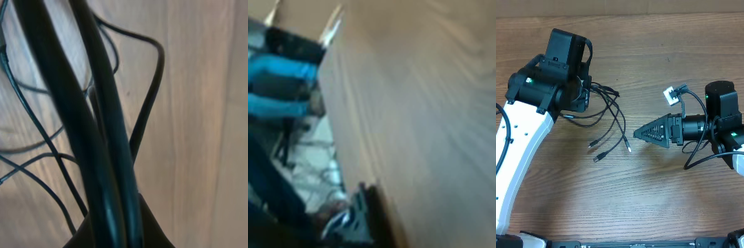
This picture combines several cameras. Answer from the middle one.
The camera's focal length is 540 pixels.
- What's the additional depth of the spot at (277, 97) compared with the spot at (438, 207)?
- approximately 10.5 feet
- What's the additional depth of the spot at (368, 62) compared with the spot at (416, 79)?
- approximately 0.5 feet
- What's the additional depth of the spot at (260, 82) compared with the spot at (322, 183)?
- approximately 2.0 feet
- What's the distance from my viewpoint to the spot at (280, 122)?
- approximately 12.5 feet
